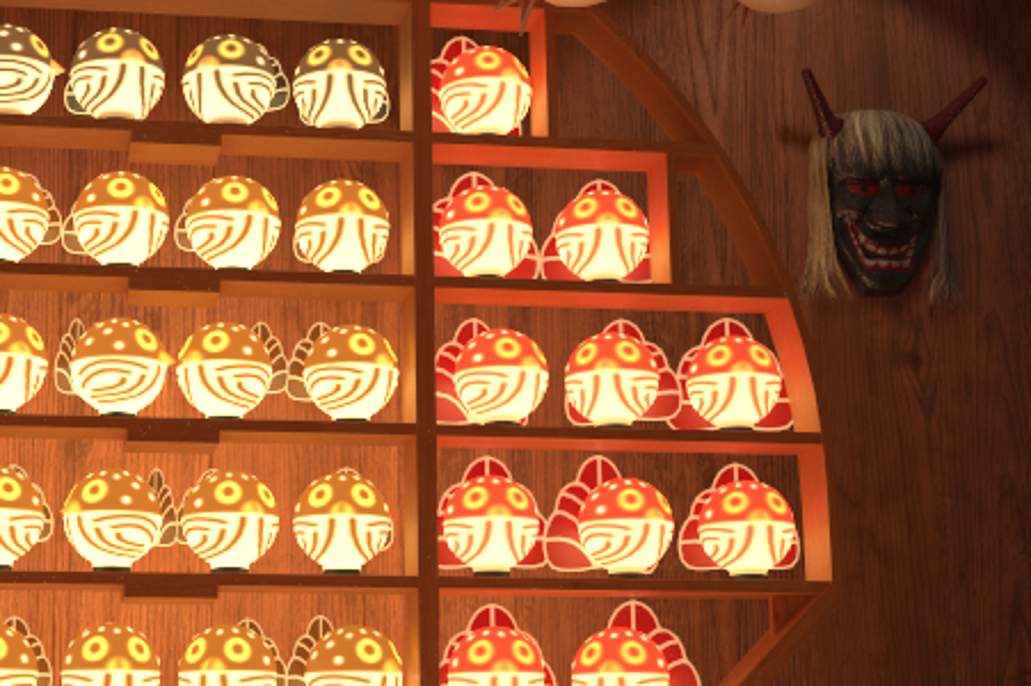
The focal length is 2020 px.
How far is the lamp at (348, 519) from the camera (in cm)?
291.9
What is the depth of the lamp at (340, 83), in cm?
304.6
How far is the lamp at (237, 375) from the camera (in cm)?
294.9
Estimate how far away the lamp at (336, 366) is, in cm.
296.7
